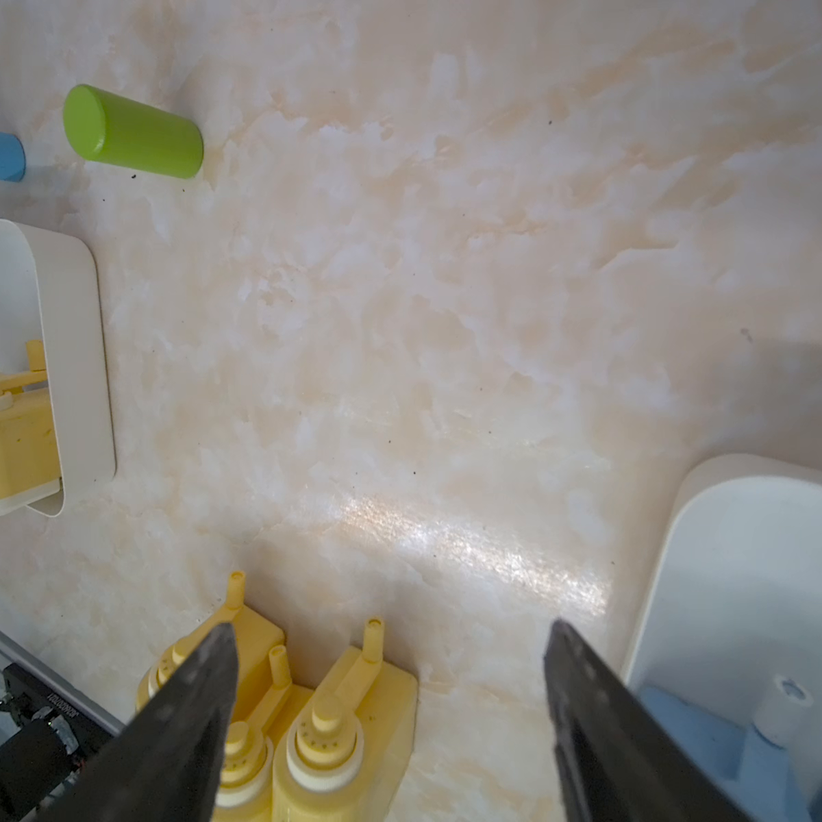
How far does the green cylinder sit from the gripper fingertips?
Distance is 24 centimeters.

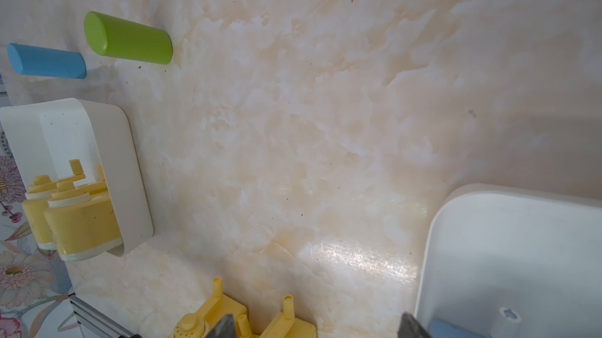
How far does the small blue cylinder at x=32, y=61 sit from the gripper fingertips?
Distance is 41 centimeters.

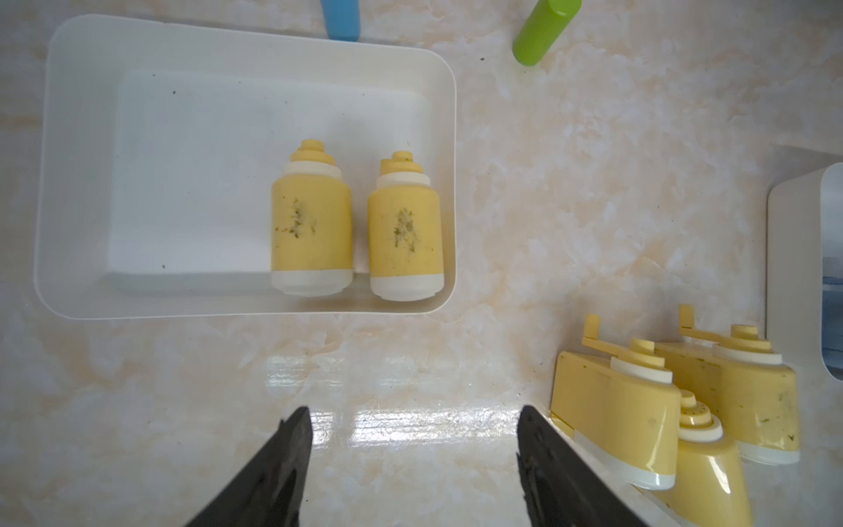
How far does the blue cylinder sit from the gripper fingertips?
Distance is 27 centimeters.

